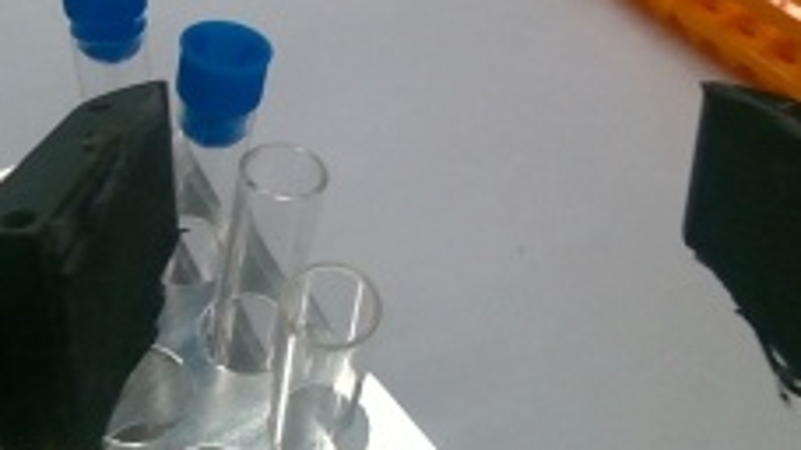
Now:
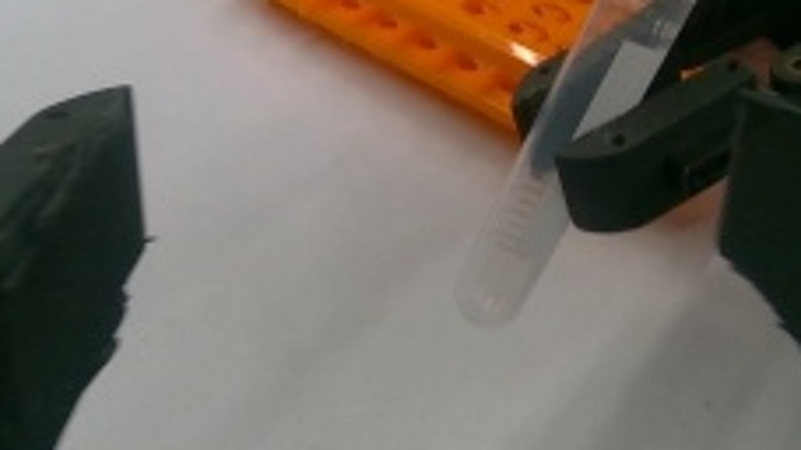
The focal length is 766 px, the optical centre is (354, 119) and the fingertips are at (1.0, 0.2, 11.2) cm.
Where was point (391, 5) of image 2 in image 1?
[769, 13]
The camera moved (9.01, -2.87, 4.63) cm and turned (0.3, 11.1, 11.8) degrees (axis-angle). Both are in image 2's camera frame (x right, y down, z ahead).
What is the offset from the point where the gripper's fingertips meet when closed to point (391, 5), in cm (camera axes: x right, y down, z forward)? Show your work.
Same point in image 1: (769, 13)
Lens distortion: small
Corrected for the turn = (769, 13) rotated by (-0.3, -11.1, -11.8) degrees = (567, -37)
Parallax in x = 567 - 391 = 176 px
Pixels from centre = 567 - 354 = 213 px
Depth = (focal length × move right - pixels from centre × move ahead) / parallax = (766 × 9.01 - 213 × 4.63) / 176 = (6901.66 - 986.19) / 176 = 5915.47 / 176 = 33.6 cm
Right of the camera = (x - centre x) × depth / focal length = (391 - 354) × 33.6 / 766 = 1.6 cm
Down from the camera = (y - centre y) × depth / focal length = (5 - 119) × 33.6 / 766 = -5.0 cm
From the fingertips = (right, down, depth) - fingertips = (1.6, -5.0, 33.6) - (1.0, 0.2, 11.2) = (0.6, -5.2, 22.4) cm
Would closing now pinch that exact spot? no
